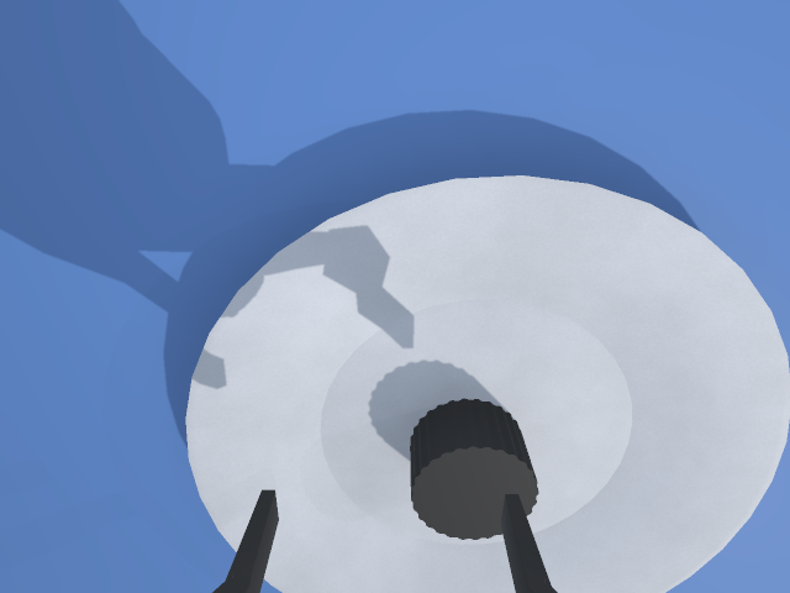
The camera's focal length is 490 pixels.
Compared with the fingertips, the cap sits off to the side by 1.1 inches to the right.
The straight-line distance between the gripper tips and the plate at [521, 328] is 3.1 inches.
To line up with the spot at [231, 482], the gripper must shift left.
The spot at [685, 510] lies roughly 5.4 inches from the fingertips.
In the pointing direction, the distance still to close between the jaws and the cap is 0.9 inches.
